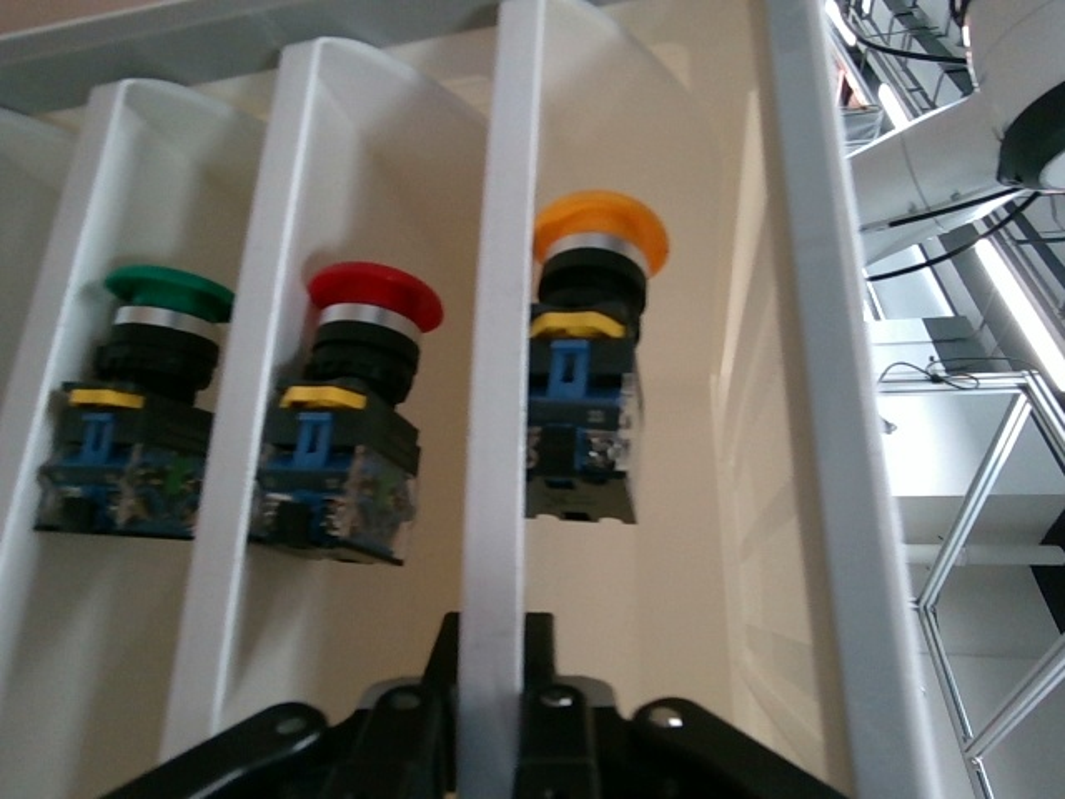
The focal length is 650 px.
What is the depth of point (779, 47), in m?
0.138
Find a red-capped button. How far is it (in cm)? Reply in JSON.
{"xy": [350, 282], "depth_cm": 17.3}
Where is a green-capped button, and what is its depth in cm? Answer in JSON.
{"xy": [138, 283], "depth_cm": 18.1}
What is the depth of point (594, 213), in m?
0.167
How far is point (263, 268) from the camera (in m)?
0.160
